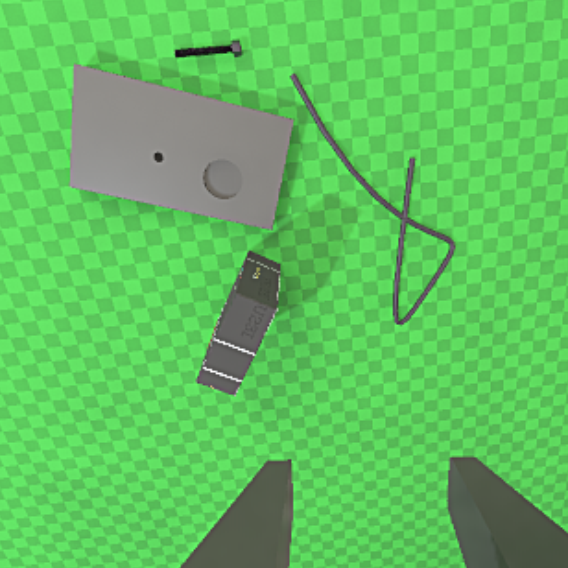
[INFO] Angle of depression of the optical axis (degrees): 69
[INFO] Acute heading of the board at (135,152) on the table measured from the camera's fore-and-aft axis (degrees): 81
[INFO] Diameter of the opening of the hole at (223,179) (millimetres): 25
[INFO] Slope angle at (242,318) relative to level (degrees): 0
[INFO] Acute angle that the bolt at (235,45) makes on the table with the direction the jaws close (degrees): 4
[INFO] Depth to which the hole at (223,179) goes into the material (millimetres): 4
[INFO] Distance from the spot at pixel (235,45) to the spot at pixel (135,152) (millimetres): 87
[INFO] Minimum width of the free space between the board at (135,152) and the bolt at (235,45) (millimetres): 17
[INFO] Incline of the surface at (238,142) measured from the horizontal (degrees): 0
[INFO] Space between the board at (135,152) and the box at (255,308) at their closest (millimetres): 21
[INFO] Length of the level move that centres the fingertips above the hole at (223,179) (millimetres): 73
